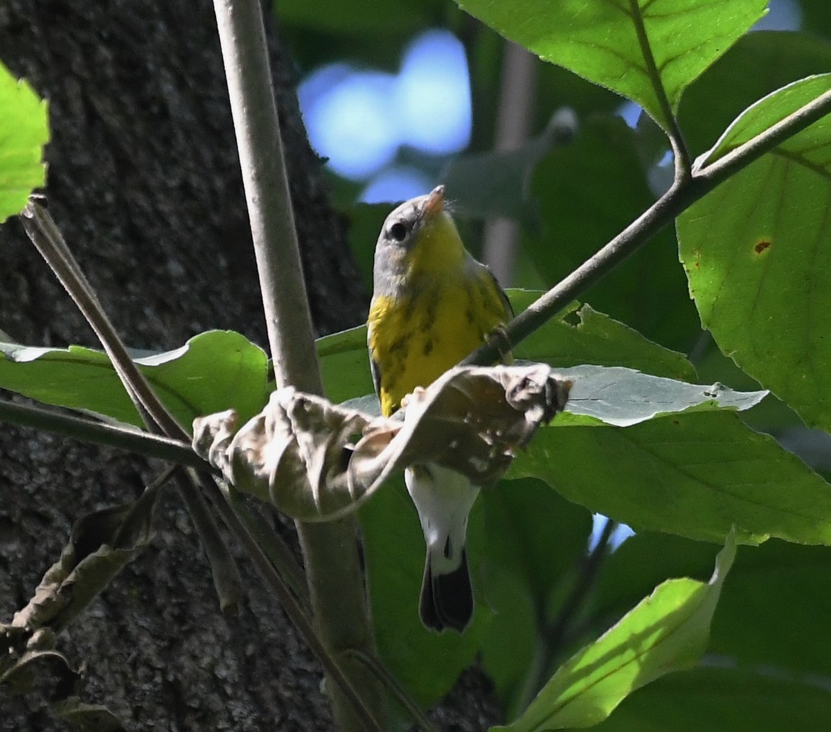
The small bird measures 3.9 cm across.
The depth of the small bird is 46.6 cm.
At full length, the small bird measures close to 11.5 cm.
